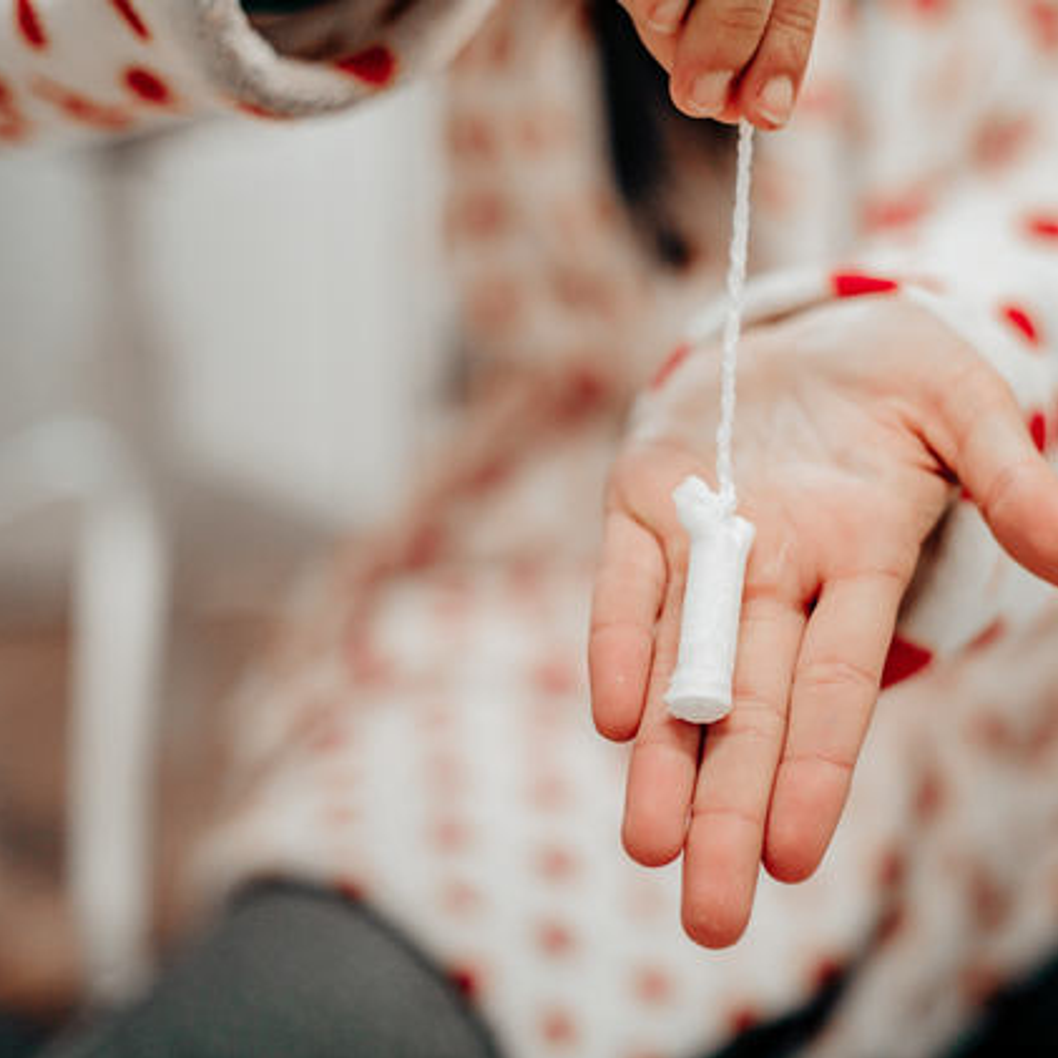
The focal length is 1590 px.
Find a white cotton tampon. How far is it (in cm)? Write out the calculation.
Location: (714, 523)
Opposite edges: (699, 719), (745, 121)
Size in the image = √((745 − 699)² + (719 − 121)²) = 600 px
Actual size ≈ 13.7 cm
Depth = focal length × actual size / size in the image = 1590 × 13.7 / 600 = 36.3 cm
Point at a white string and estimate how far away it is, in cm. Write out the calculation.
Location: (732, 307)
Opposite edges: (732, 508), (747, 121)
Size in the image = √((747 − 732)² + (508 − 121)²) = 387 px
Actual size ≈ 9.3 cm
Depth = focal length × actual size / size in the image = 1590 × 9.3 / 387 = 38.2 cm
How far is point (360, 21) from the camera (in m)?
0.385
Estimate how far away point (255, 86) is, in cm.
36.9
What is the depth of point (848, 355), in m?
0.410
